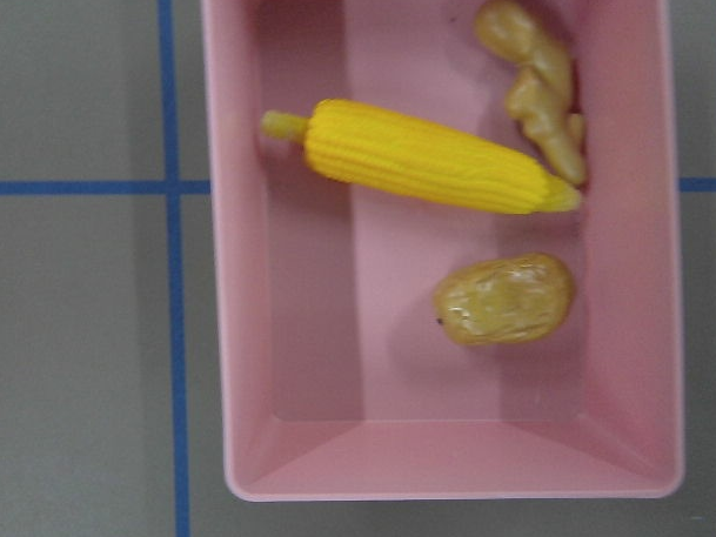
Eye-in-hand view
how far apart the bin at (366, 340) and the corn at (432, 159)
Answer in cm.
Answer:
13.5 centimetres
Depth to the corn at (432, 159), please. Answer in cm.
Answer:
32.9 centimetres
Depth check: which is nearer the camera, point (321, 458) or the bin at (366, 340)?
Answer:
point (321, 458)
